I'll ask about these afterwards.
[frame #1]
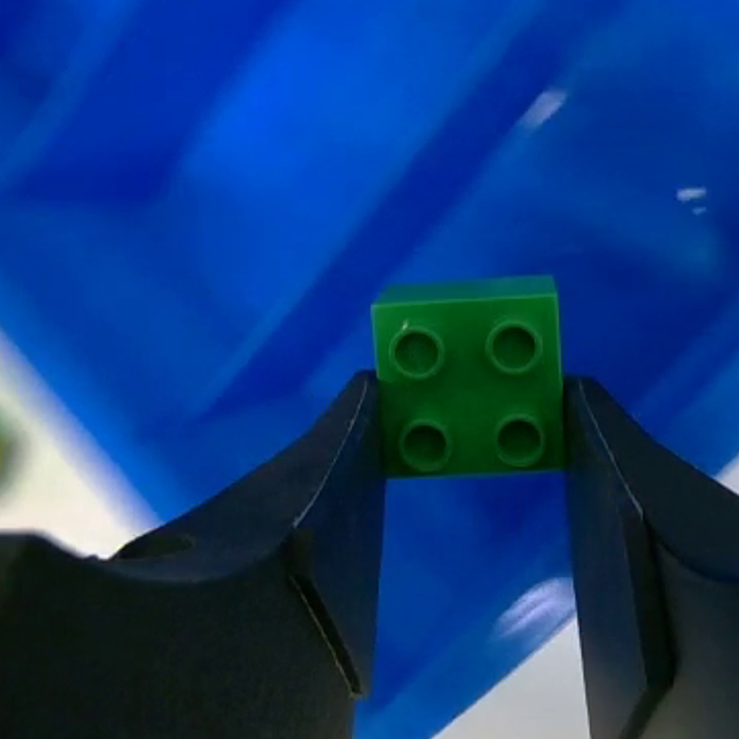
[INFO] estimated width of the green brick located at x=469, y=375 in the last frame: 3 centimeters
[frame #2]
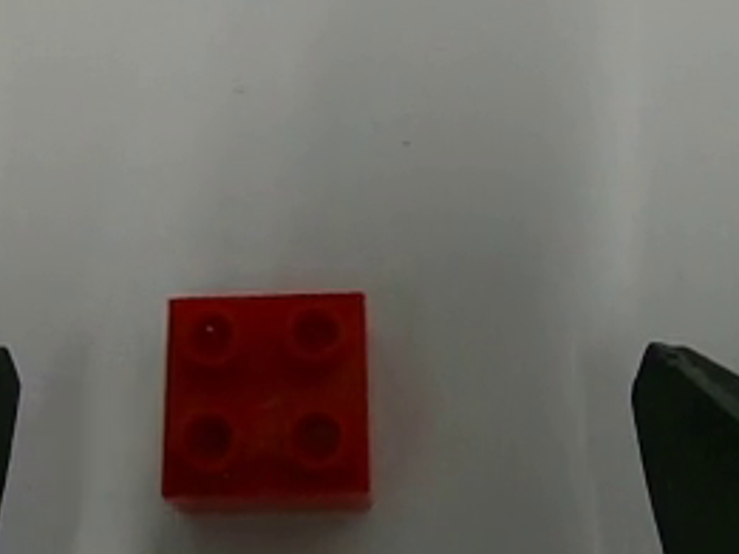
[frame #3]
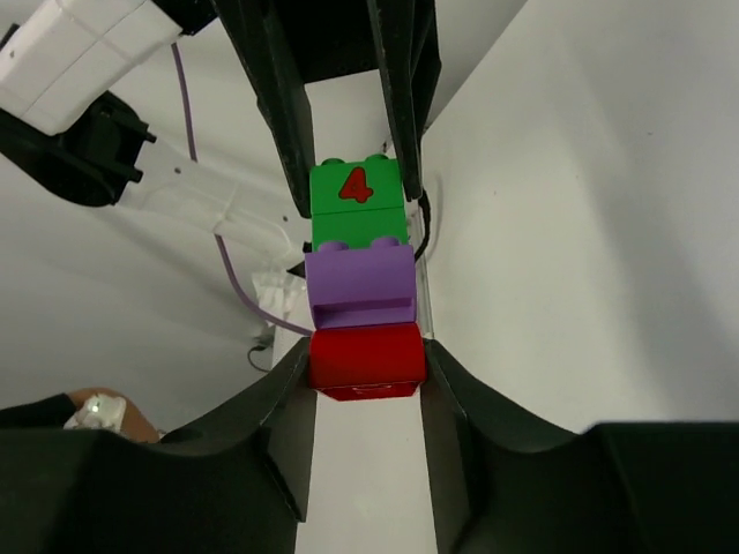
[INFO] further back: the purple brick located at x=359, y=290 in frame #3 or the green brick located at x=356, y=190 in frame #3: the green brick
